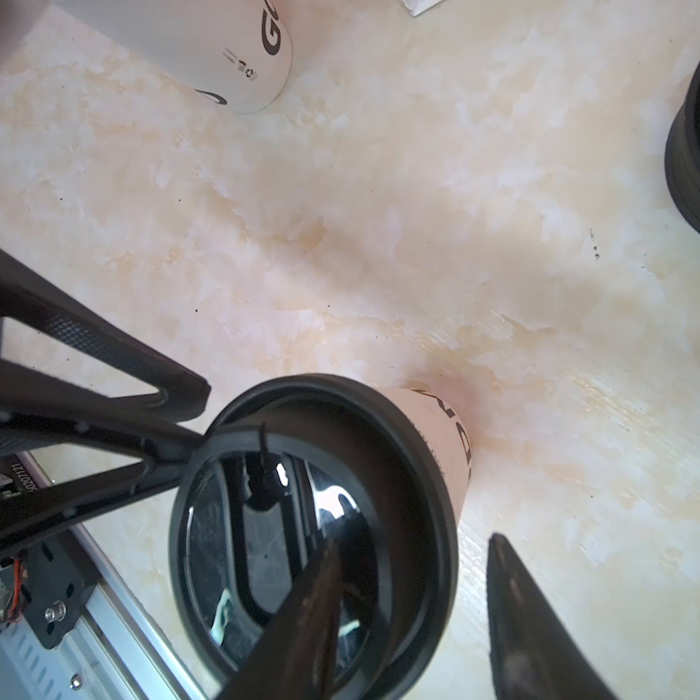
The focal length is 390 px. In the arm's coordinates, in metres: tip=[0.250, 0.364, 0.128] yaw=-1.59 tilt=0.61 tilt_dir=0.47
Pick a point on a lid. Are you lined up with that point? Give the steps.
Lid: pixel (392, 461)
Where the gripper would land, going straight down: (411, 562)
Gap right in the image ≈ -0.005 m
Gap up in the image ≈ 0.022 m
Image right, in the arm's axes = (cos(yaw), sin(yaw)) = (cos(-1.59), sin(-1.59)) = (-0.019, -1.000)
Image up, in the arm's axes = (-sin(yaw), cos(yaw)) = (1.000, -0.019)
Move = gap right * image right + gap up * image up = -0.005 * (-0.019, -1.000) + 0.022 * (1.000, -0.019) = (0.022, 0.005) m
New position = tip + move = (0.250, 0.364) + (0.022, 0.005) = (0.272, 0.369) m
Distance to move = sqrt(0.022^2 + 0.005^2) = 0.023 m
Lined up (within 0.02 m)? 0.023 >= 0.02, so no
